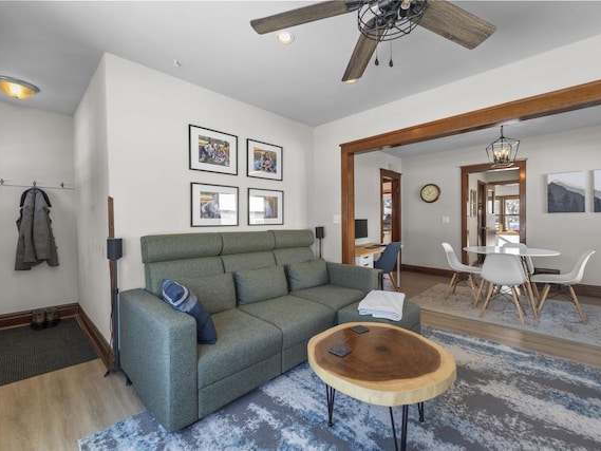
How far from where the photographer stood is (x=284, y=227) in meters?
3.69

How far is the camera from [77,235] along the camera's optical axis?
11.7 ft

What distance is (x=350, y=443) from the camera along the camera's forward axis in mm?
1513

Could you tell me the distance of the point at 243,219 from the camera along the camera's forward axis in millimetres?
3200

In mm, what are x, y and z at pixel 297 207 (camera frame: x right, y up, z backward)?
(-46, 248, -3855)

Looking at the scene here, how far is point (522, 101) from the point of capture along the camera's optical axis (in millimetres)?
2398

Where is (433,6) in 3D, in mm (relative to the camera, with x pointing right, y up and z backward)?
(620, 1018, -1295)

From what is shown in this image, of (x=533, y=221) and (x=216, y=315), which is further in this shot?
(x=533, y=221)

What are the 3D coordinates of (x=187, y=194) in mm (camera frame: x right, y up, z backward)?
(-1109, 299, -2716)

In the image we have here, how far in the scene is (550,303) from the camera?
385 cm

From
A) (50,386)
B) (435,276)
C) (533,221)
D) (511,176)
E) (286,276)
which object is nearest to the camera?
(50,386)

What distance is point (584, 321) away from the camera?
3.16 meters

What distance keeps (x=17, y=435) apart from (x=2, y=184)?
2903 mm

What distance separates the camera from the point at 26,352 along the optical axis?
259cm

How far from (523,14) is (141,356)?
3443 mm

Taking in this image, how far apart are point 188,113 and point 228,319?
1.99m

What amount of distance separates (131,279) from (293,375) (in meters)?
1.56

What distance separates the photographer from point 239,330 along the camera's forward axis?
1970 mm

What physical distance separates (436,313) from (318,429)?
8.40ft

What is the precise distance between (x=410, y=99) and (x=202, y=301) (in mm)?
2975

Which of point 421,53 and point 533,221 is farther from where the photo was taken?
point 533,221

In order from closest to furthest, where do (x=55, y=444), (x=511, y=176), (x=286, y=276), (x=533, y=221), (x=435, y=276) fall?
1. (x=55, y=444)
2. (x=286, y=276)
3. (x=533, y=221)
4. (x=435, y=276)
5. (x=511, y=176)

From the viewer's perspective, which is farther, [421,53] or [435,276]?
[435,276]
